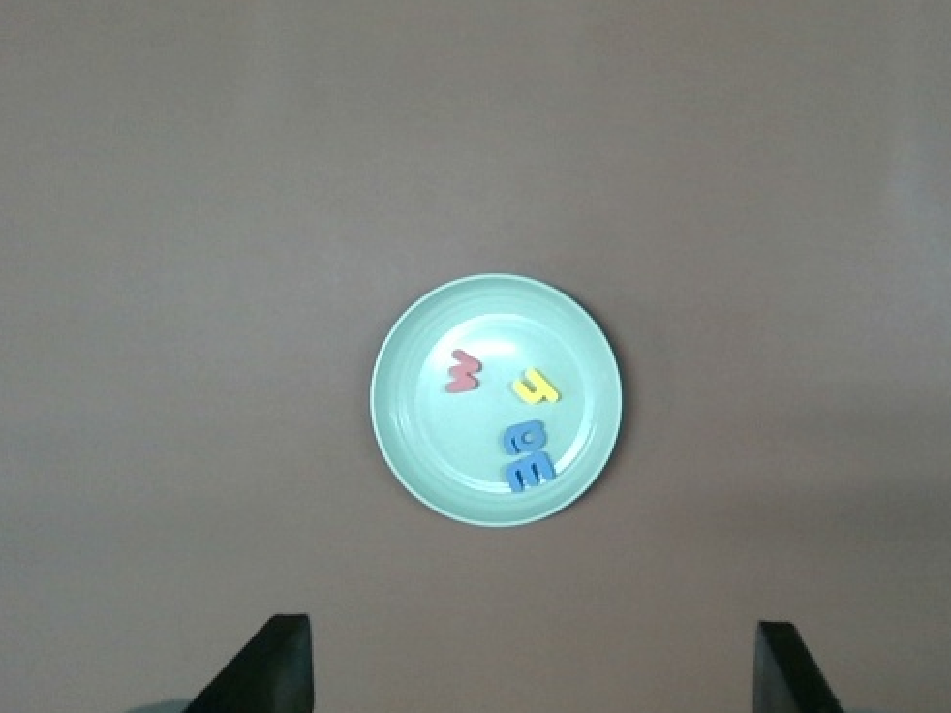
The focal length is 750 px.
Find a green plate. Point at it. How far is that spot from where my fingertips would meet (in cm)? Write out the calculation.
Where the fingertips would meet: at (536, 658), depth ~ 16.4 cm
Green plate: at (492, 442), depth ~ 61.2 cm
Forward = object depth - fingertip depth = 61.2 - 16.4 = 44.8 cm
Right of the fingertips ~ -6.3 cm
Down from the fingertips ~ -0.7 cm
Distance = sqrt(forward**2 + right**2 + down**2) = sqrt(44.8**2 + (-6.3)**2 + (-0.7)**2) = 45.2 cm
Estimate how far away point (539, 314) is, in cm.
60.5
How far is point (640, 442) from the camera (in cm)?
61.2
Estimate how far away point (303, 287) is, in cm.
62.0
